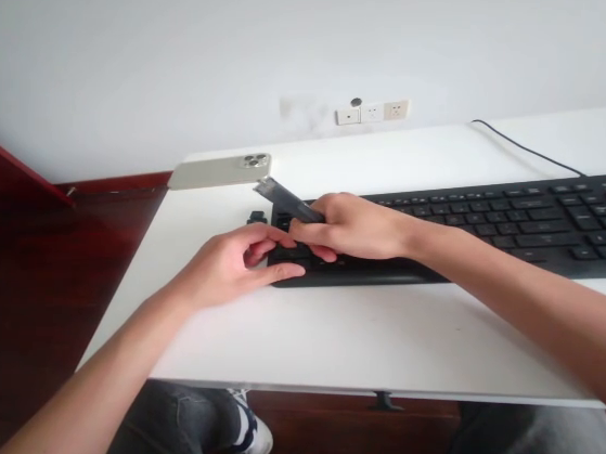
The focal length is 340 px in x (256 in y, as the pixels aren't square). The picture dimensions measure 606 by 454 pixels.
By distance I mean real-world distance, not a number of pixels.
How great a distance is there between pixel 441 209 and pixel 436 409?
0.784m

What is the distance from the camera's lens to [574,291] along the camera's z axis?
0.781 feet

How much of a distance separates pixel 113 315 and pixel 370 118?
1250mm

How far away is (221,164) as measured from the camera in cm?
51.8

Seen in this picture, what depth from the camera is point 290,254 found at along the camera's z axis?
360 millimetres

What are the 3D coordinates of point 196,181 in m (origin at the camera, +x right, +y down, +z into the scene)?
(-0.165, -0.093, 0.507)

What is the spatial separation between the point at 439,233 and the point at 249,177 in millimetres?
314

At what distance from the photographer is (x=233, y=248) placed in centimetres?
32.2

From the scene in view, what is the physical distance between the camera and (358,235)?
0.276 m

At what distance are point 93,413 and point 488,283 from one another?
333mm

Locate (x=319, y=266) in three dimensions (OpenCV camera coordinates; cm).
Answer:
(1.6, 5.3, 34.5)

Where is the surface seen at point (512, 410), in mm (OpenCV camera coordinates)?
(234, 271, 397)

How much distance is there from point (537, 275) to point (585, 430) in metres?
0.292

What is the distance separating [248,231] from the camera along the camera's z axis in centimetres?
33.8

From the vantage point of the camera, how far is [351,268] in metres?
0.340

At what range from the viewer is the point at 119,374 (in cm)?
27.3

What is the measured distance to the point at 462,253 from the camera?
10.02 inches

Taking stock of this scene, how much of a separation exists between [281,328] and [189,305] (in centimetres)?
8.9
